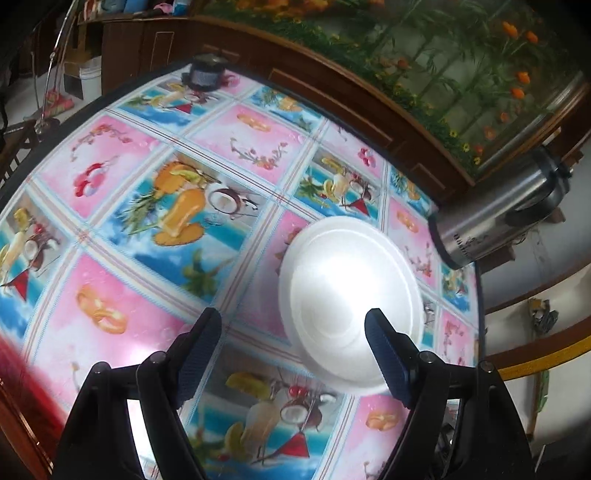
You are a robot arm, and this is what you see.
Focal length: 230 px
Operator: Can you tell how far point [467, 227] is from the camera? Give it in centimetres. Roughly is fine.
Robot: 30
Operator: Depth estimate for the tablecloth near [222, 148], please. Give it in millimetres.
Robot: 238
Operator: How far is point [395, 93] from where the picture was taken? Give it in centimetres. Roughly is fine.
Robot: 78
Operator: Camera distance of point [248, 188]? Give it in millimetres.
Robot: 229
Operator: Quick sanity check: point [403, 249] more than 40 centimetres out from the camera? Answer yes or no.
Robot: no
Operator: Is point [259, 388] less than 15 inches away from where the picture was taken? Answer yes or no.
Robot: yes
